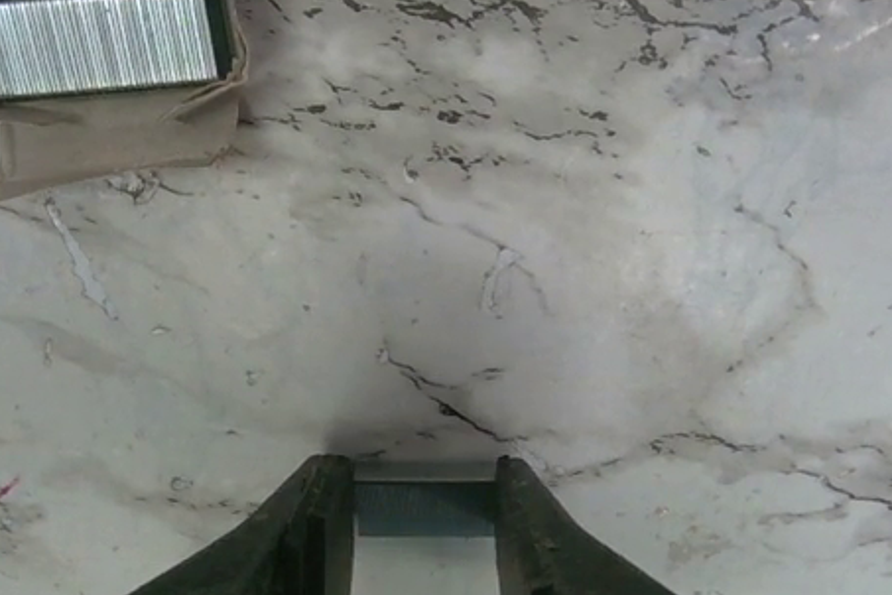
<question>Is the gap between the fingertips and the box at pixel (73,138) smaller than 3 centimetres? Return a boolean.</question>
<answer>False</answer>
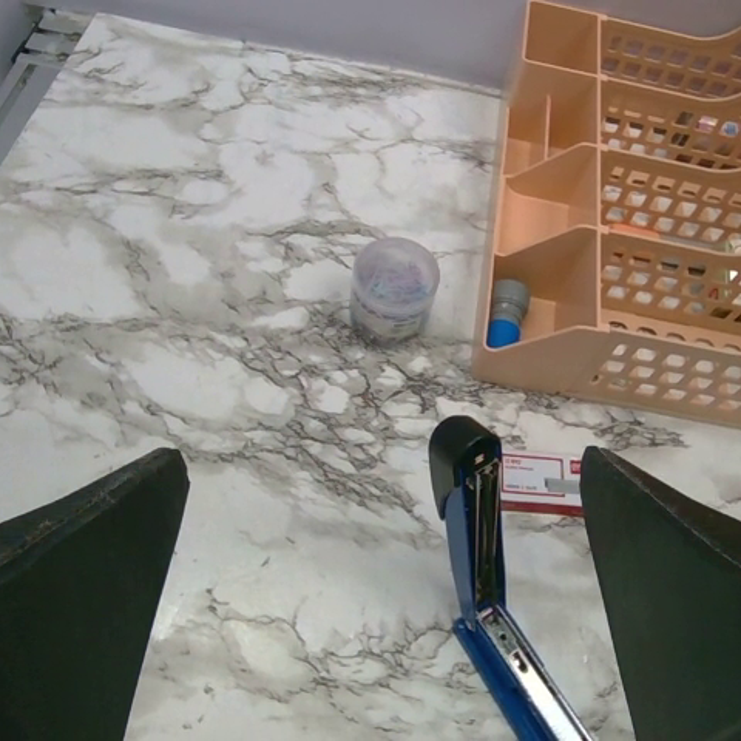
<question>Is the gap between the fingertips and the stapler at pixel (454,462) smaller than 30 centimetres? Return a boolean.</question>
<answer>True</answer>
